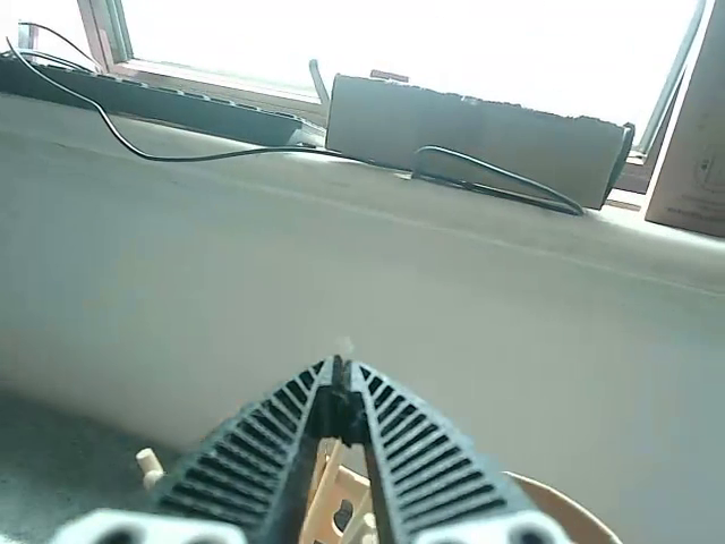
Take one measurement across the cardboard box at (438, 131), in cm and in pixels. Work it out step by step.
Real size ≈ 18.3 cm
Opposite edges: (329, 109), (620, 168)
Apparent size = sqrt((620 - 329)^2 + (168 - 109)^2) = 297 px
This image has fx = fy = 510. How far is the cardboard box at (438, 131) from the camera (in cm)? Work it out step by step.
Distance from the camera = focal length * real size / apparent size = 510 * 18.3 / 297 = 31.4 cm
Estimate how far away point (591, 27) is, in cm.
61.0
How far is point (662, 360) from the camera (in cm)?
33.7
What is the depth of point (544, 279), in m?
0.341
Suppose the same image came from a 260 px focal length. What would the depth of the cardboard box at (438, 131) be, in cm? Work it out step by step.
Distance from the camera = focal length * real size / apparent size = 260 * 18.3 / 297 = 16.0 cm
